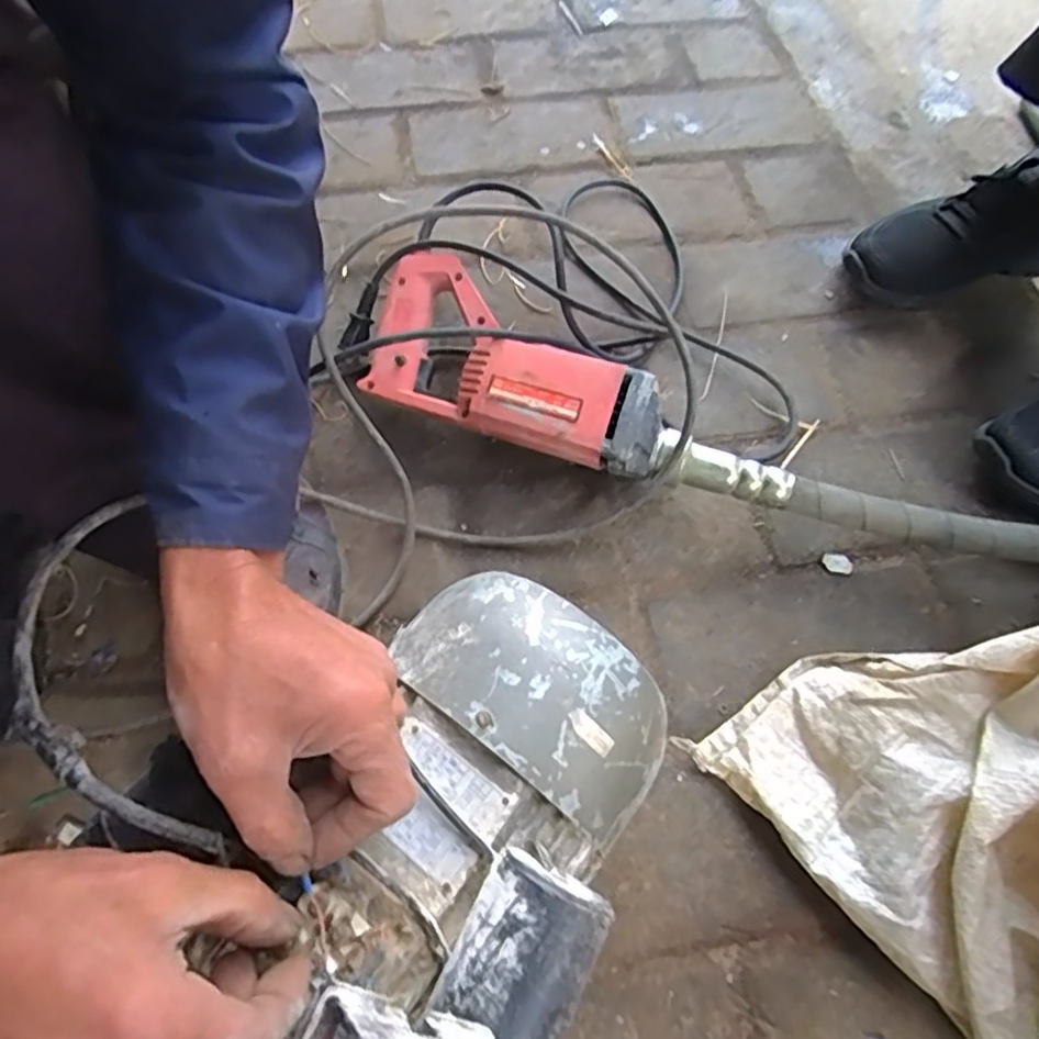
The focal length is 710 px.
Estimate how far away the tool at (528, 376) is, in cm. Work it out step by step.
Edge pixels: (379, 317), (660, 410)
Real span across the line of sight ≈ 25.2 cm
Span in pixels = √((660 − 379)² + (410 − 317)²) = 296 px
Distance from the camera = focal length × real span ÷ span in pixels = 710 × 25.2 ÷ 296 = 60.4 cm
